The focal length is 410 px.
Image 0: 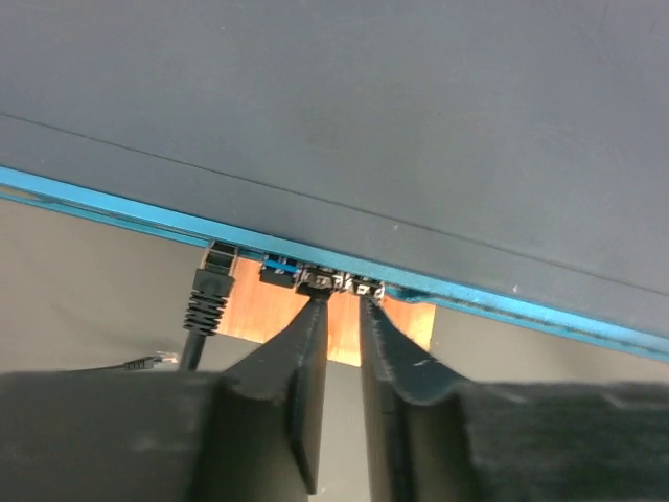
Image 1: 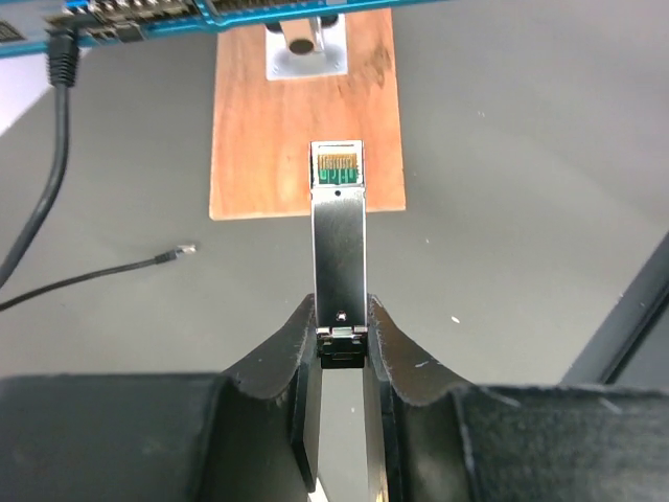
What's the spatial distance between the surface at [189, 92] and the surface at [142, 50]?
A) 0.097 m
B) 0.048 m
A) 0.097 m

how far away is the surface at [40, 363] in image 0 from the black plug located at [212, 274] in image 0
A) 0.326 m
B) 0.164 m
A) 0.326 m

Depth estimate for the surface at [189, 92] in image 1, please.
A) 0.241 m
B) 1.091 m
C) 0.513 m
C) 0.513 m

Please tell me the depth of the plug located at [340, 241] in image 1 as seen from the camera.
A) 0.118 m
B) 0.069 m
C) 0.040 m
A) 0.118 m

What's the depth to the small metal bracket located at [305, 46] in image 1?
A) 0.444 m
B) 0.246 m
A) 0.444 m

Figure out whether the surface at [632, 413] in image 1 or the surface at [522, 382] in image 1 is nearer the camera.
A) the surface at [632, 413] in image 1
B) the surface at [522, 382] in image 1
A) the surface at [632, 413] in image 1

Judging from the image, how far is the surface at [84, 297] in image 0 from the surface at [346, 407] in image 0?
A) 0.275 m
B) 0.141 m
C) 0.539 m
A) 0.275 m

